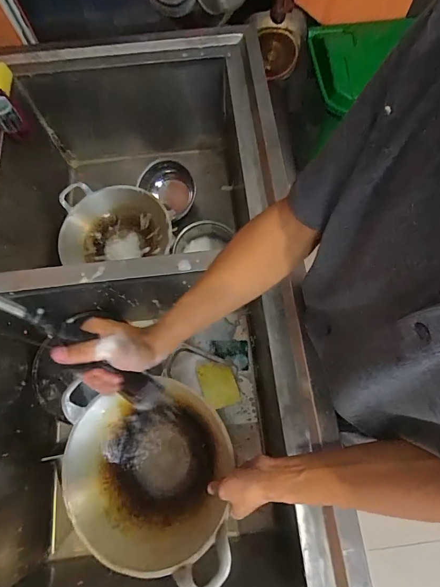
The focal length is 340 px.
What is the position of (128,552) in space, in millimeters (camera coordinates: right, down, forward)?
(-135, 384, 523)

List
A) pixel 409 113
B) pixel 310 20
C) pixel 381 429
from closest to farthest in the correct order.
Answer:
pixel 409 113
pixel 381 429
pixel 310 20

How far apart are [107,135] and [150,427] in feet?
2.737

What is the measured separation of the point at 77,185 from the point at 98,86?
25.4 centimetres

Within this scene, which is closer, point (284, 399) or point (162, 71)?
point (284, 399)

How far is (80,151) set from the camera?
3.439ft

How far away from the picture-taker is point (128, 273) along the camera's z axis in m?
0.623

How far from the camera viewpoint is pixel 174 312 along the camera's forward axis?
412 mm

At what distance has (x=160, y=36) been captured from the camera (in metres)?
0.827

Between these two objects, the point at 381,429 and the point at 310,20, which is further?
the point at 310,20

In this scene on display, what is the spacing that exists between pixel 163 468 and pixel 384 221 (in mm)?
566

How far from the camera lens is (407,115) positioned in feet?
0.794

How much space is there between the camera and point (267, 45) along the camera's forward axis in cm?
121.2

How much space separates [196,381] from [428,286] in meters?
0.664

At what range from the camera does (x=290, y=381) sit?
0.565m

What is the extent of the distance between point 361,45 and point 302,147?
0.388 metres

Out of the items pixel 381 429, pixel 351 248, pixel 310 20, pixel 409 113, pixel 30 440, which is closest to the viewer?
pixel 409 113

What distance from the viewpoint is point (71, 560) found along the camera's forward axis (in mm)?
737

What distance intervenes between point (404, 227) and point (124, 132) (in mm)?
969

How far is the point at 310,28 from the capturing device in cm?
124.6

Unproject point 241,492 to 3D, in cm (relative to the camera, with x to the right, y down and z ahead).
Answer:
(2.9, 27.0, 47.3)

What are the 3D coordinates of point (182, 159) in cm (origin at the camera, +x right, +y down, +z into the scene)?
(-11.6, -42.3, 106.7)

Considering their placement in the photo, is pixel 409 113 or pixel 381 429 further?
pixel 381 429
